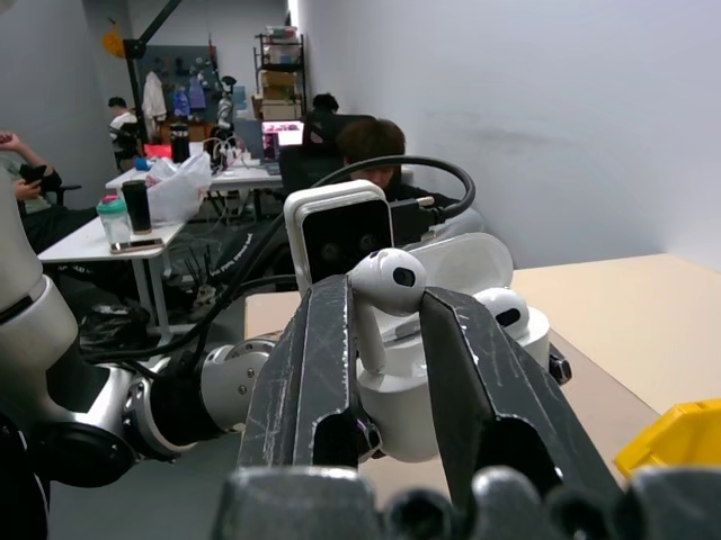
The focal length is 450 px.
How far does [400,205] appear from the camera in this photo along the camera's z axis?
0.703ft

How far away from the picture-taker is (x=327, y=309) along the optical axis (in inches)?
3.03

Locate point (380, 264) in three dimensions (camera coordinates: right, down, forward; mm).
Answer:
(5, -1, 101)

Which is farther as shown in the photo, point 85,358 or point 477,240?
point 85,358

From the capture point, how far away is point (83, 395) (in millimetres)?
278

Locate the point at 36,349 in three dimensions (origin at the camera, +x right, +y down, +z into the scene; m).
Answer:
(-0.180, 0.046, 0.247)

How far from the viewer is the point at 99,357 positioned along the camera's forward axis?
11.93 inches

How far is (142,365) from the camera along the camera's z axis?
30.9 centimetres

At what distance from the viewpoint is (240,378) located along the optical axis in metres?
0.26

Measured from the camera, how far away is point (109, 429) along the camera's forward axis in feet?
0.92

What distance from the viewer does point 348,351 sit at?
6.7 cm

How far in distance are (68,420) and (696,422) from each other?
0.42m

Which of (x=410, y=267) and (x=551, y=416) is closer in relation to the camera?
(x=551, y=416)

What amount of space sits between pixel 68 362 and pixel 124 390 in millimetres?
44

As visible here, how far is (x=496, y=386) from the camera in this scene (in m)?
0.06

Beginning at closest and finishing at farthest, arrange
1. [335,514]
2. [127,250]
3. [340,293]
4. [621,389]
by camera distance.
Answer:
1. [335,514]
2. [340,293]
3. [621,389]
4. [127,250]

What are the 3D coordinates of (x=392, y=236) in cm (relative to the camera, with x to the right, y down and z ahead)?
(1.7, -1.5, 20.8)

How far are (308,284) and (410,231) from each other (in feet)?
0.18

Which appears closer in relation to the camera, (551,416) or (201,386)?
(551,416)

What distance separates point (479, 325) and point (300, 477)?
41 millimetres

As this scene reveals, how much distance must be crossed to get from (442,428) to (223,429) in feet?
0.79

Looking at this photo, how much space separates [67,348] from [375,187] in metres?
0.21

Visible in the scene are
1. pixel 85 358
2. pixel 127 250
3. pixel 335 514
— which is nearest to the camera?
pixel 335 514
